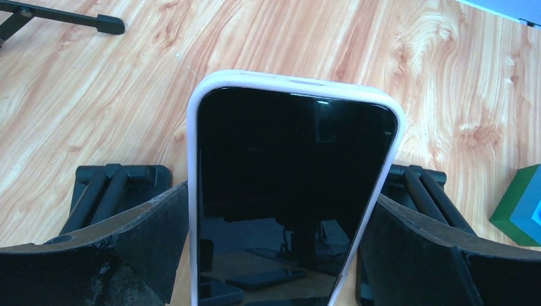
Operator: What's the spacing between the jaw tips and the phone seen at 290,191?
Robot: The phone seen at 290,191 is 47 millimetres away.
